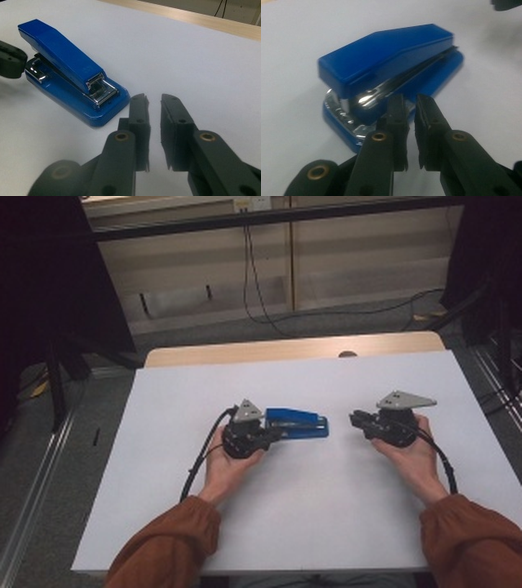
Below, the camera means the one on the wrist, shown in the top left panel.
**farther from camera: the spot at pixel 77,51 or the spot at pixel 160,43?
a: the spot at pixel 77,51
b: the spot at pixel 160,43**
b

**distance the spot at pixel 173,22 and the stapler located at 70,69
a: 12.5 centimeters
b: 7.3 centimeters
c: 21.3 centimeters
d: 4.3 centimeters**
c

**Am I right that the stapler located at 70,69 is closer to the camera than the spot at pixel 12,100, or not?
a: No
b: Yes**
b

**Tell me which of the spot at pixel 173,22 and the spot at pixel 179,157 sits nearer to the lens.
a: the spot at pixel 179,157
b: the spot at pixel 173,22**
a

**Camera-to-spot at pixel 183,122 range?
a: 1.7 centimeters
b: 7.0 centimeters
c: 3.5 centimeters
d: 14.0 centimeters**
b

